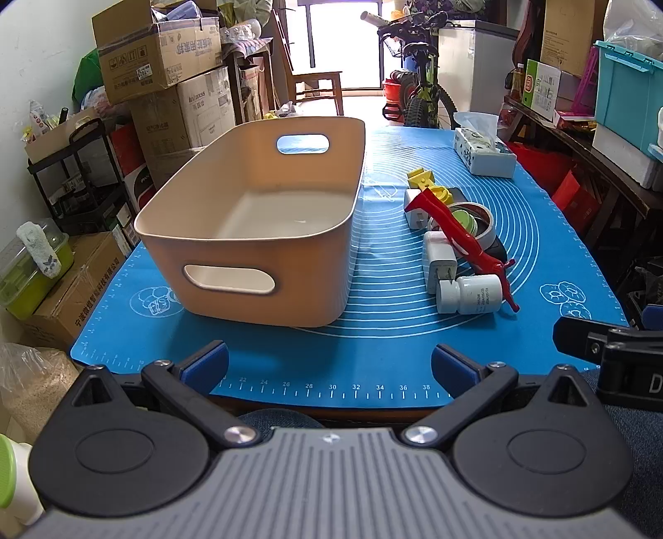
The white pill bottle seen at (470,294) lies at roughly 267 millimetres from the camera.
The tape roll seen at (485,216) has a depth from the camera of 342 millimetres.
From the camera's viewpoint, the closer of the tissue box seen at (482,155) and the empty beige bin seen at (248,265) is the empty beige bin.
In this image, the depth of the blue mat seen at (381,348) is roughly 271 millimetres.
Between the surface at (81,312) and the surface at (400,9), the object deeper in the scene is the surface at (400,9).
